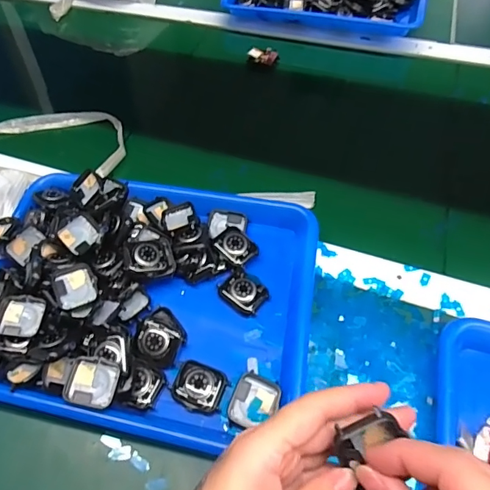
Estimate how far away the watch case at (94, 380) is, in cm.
36.5
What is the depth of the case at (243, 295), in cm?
43.6
